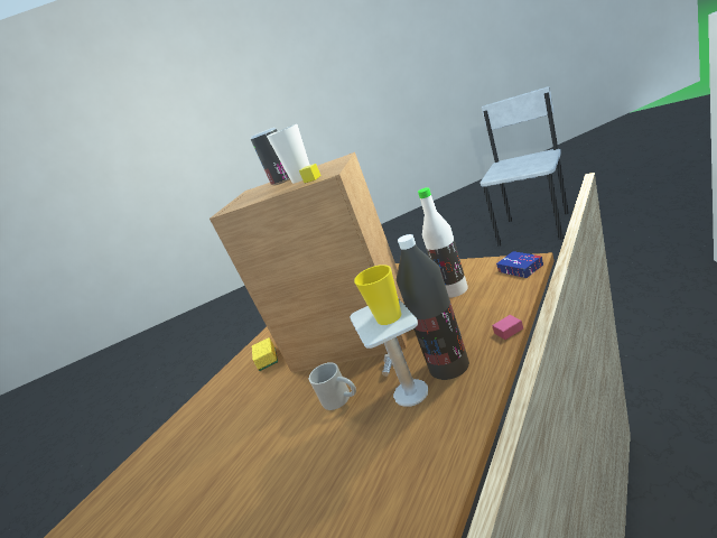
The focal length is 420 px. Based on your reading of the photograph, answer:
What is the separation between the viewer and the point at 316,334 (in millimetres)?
1033

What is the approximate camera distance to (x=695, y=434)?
1296 mm

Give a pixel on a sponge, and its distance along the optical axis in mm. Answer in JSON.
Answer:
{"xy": [264, 354], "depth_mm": 1154}

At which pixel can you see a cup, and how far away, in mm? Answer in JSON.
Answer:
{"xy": [380, 294], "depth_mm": 736}

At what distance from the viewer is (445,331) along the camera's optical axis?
32.53 inches

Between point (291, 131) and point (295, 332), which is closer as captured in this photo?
point (291, 131)

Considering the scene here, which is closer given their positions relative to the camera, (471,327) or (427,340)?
(427,340)

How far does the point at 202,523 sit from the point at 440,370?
1.743ft

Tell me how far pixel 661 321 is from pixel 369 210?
1.474m

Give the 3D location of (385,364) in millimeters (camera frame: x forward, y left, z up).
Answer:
(959, -62, -218)

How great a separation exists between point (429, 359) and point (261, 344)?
0.547 meters

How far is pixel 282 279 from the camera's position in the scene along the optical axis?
0.974 m

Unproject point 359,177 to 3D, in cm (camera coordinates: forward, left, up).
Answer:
(100.5, -0.1, 21.8)

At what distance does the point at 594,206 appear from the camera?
988 mm

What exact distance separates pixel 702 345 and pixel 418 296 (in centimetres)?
142.3

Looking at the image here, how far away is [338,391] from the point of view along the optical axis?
906 millimetres

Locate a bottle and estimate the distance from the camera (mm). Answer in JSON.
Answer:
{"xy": [441, 246], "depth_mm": 1083}

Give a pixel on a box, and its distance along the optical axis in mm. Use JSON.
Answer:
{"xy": [520, 265], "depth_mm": 1113}

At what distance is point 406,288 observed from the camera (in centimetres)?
79.7

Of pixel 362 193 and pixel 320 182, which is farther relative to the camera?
pixel 362 193

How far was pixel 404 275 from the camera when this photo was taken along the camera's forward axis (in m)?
0.793
